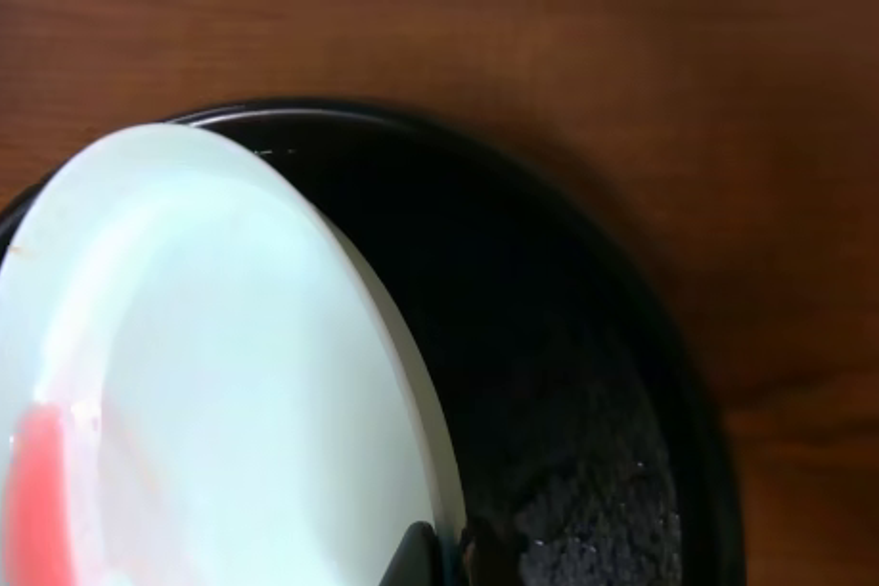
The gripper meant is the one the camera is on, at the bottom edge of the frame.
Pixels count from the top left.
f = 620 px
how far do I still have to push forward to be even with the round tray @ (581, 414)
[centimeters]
Roughly 13.7 cm ahead of the tips.
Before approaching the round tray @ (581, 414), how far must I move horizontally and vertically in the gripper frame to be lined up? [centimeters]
The in-plane displacement from the gripper axis to the round tray @ (581, 414) amounts to 5.7 cm right and 5.5 cm down.
